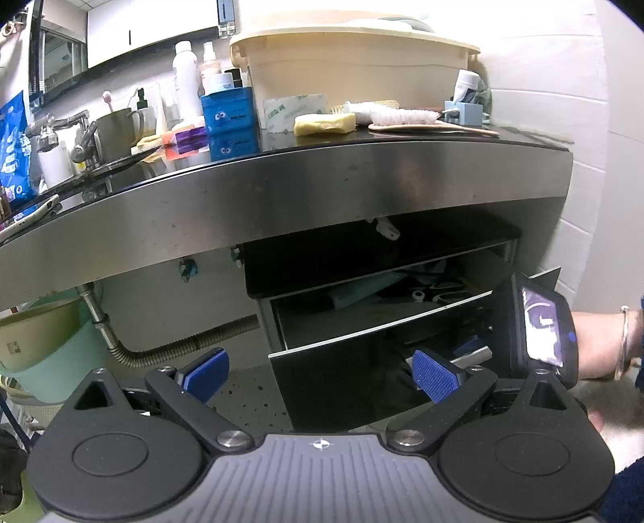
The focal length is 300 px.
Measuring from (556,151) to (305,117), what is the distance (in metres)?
0.342

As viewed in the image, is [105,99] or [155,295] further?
[155,295]

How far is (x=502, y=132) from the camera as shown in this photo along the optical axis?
0.347 metres

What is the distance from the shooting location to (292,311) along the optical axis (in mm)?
402

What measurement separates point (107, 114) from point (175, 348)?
1.874 ft

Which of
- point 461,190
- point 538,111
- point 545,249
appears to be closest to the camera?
point 461,190

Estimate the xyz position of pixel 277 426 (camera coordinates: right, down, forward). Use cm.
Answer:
(-14.1, 43.8, 82.6)

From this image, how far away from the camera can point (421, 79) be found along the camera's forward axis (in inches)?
15.90

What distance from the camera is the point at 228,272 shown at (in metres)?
0.774

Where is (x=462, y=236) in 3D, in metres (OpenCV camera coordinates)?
(0.225, -0.072, 0.448)

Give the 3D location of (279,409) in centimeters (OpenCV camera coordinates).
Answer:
(-13.9, 40.2, 87.2)

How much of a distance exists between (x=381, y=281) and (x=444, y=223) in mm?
180

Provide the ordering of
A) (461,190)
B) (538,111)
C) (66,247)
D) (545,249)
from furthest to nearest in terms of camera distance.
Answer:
(545,249) > (538,111) > (461,190) > (66,247)

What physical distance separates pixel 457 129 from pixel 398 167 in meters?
0.119

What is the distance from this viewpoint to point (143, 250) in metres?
0.228

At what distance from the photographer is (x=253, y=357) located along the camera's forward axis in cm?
99.2

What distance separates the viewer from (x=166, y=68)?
50.8 cm

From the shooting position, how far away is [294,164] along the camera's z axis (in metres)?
0.231

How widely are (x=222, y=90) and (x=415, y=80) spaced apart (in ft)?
1.117

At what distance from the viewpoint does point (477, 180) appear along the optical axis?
28.5 cm

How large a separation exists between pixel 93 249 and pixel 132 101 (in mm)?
550

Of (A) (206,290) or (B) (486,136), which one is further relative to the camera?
(A) (206,290)

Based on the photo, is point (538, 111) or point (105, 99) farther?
point (105, 99)
